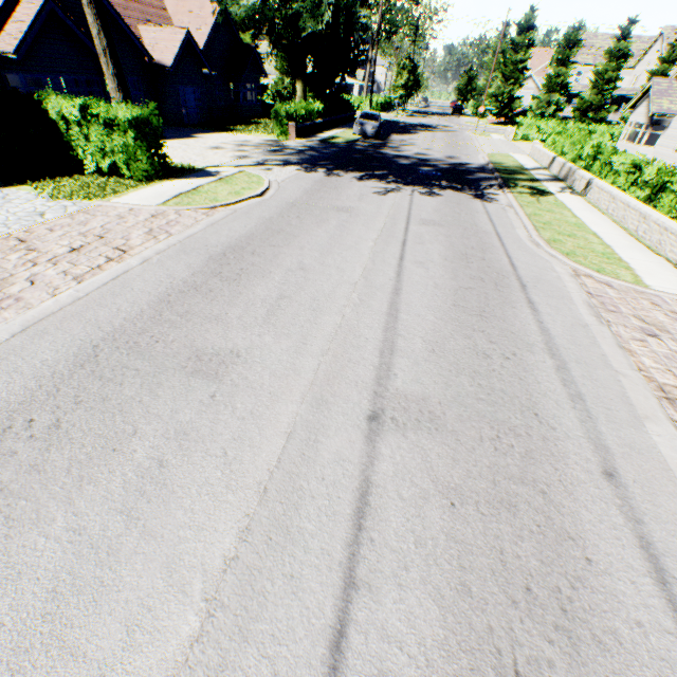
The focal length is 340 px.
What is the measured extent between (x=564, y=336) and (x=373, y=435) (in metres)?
4.23

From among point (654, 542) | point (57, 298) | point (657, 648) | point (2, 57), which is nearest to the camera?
point (657, 648)

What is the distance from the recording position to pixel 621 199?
476 inches

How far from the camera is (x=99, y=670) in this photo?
2287mm

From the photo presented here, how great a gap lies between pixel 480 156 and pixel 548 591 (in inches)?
1032

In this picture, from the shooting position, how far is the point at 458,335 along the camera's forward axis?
18.9 ft

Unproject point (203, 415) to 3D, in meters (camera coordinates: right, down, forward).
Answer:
(-1.61, 0.92, 4.04)

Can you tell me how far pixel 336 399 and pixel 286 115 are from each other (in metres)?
22.8

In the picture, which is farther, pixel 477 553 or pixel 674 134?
pixel 674 134

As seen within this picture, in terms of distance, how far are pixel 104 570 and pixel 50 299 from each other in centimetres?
485

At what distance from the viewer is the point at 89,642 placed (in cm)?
239

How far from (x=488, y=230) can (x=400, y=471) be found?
9270 mm

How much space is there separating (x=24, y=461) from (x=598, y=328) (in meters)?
8.58

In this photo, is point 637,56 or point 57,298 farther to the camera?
point 637,56

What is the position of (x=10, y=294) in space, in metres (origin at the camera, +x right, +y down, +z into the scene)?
(-5.48, -0.73, 5.64)

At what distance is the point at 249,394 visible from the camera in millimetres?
4367

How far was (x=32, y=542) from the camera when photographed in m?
2.85

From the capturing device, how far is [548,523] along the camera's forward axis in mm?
3309

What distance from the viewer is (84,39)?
16.2 meters

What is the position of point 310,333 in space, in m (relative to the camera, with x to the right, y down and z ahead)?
(-0.46, -0.08, 5.50)

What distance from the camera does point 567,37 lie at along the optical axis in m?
40.9

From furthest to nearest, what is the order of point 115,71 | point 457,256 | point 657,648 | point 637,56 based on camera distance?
point 637,56 > point 115,71 > point 457,256 > point 657,648

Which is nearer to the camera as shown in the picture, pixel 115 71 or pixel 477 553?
pixel 477 553
